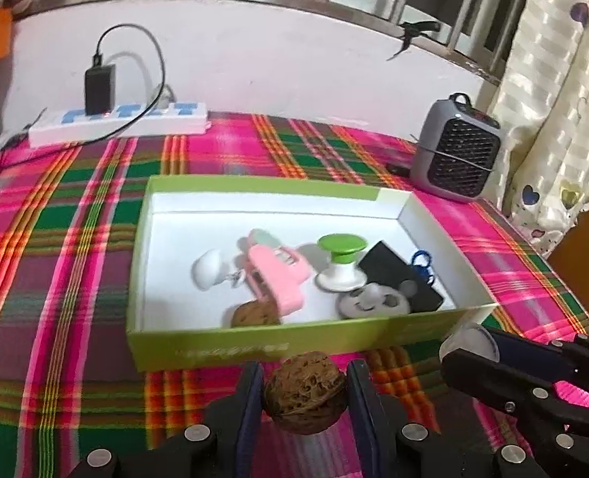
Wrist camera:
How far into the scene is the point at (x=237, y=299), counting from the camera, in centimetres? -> 20.6 cm.
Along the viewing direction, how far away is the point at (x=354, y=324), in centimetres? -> 16.7 cm.
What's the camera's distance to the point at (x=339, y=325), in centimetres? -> 16.3 cm.
